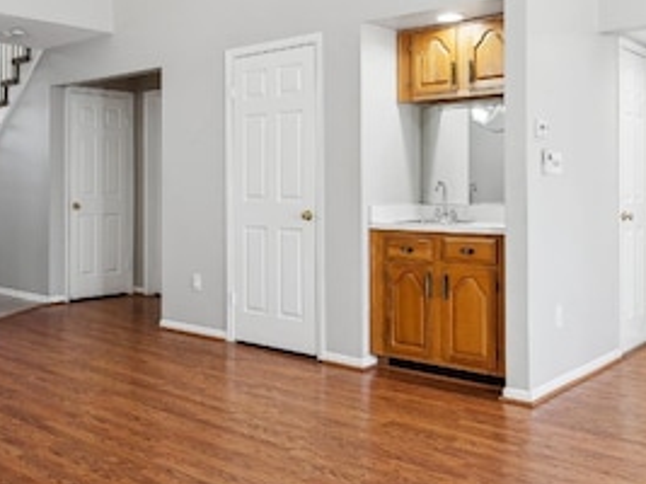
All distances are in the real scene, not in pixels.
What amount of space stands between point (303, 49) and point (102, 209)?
12.1 feet

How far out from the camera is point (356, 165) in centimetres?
492

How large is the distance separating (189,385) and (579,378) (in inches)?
94.2

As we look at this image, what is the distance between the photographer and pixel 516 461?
3.42m

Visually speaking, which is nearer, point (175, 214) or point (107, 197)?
point (175, 214)

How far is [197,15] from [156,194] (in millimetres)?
2970

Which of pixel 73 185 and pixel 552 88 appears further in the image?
pixel 73 185

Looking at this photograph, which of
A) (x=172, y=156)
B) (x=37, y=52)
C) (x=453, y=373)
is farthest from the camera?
(x=37, y=52)

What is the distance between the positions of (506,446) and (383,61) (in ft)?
8.61

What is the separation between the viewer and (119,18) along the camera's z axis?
636 cm

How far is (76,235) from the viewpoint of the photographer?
7617 mm

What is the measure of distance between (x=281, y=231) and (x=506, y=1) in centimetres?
216

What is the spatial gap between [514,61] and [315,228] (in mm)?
1705

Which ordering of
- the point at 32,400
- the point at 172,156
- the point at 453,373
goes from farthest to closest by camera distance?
the point at 172,156, the point at 453,373, the point at 32,400

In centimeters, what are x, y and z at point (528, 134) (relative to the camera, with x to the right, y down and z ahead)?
(111, -60, 422)

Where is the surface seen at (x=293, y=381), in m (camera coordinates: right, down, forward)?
(-0.20, 0.85, 4.66)

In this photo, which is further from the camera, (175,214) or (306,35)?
(175,214)

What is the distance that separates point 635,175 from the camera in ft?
18.7

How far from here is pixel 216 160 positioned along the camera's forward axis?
5753 mm

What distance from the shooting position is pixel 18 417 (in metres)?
3.77

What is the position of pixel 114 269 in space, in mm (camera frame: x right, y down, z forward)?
(-2324, 299, 8053)

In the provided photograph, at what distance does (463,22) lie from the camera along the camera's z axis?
4850 millimetres

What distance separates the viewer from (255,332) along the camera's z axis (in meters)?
5.56
